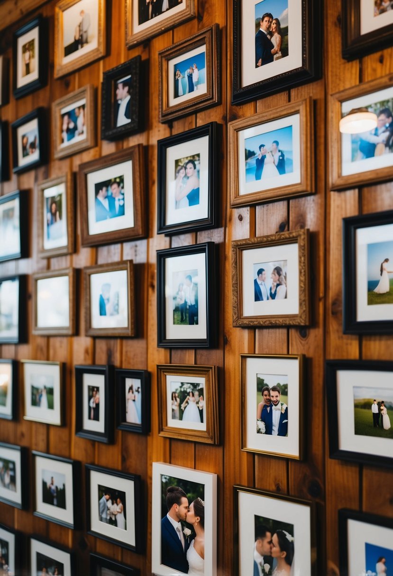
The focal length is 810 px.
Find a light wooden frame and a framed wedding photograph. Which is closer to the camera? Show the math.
Light wooden frame: at (304, 155), depth ~ 233.5 cm
Framed wedding photograph: at (188, 181), depth ~ 263.6 cm
Comparison: 233.5 < 263.6
Closer to the camera: light wooden frame
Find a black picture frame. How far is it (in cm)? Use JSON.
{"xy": [211, 181], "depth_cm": 255.2}
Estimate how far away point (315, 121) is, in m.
2.346
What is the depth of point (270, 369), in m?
2.397
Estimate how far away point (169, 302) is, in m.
2.684
